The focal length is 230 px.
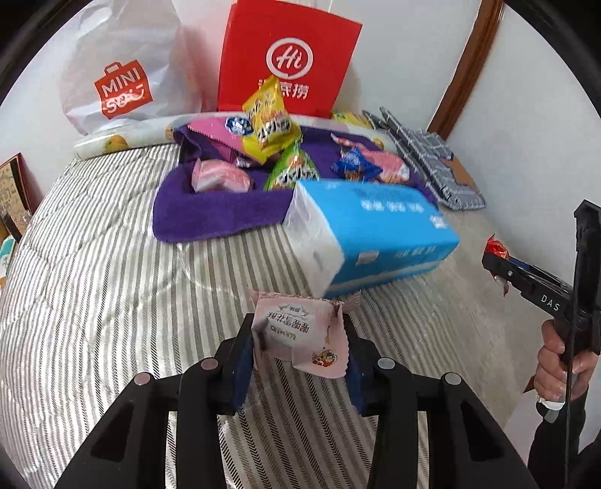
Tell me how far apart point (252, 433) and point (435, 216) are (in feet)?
0.79

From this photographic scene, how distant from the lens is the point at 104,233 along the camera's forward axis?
0.17m

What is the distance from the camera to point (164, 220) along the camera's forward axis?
0.17 metres

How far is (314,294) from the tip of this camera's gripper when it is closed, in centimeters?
4.9

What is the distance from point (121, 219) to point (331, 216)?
0.21 meters

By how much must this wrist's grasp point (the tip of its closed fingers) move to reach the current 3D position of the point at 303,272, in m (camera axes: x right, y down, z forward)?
(0.006, -0.026, 0.060)

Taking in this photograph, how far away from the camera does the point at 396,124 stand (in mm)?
410

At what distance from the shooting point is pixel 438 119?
0.56m

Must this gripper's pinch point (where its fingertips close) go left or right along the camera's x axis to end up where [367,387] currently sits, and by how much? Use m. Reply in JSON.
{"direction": "right", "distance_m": 0.024}

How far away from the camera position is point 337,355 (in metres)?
0.09

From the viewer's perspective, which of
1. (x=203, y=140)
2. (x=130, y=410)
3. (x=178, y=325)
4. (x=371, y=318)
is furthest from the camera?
(x=203, y=140)

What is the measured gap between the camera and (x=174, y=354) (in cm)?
12.6

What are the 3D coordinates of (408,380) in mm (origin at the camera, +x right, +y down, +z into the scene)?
(37, 39, 63)

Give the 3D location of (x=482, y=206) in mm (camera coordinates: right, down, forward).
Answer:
(475, -140, 438)

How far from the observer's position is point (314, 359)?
94mm

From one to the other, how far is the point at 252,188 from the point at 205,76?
1.115ft

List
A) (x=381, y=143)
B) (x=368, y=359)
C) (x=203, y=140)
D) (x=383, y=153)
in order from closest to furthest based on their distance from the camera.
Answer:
(x=368, y=359) < (x=203, y=140) < (x=383, y=153) < (x=381, y=143)

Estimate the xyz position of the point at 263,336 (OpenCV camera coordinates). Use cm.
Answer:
(-1.5, 3.3, 9.9)

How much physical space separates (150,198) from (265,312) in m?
0.20

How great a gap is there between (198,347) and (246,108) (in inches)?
10.23

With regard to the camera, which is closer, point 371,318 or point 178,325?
point 178,325

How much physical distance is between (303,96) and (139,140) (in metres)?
0.30

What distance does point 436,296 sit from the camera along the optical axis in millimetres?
211

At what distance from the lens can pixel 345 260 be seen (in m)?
0.14

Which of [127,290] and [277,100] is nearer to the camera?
[127,290]

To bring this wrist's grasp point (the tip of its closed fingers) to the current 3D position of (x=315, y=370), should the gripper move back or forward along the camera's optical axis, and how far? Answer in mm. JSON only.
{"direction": "back", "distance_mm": 39}

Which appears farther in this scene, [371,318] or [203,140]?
[203,140]
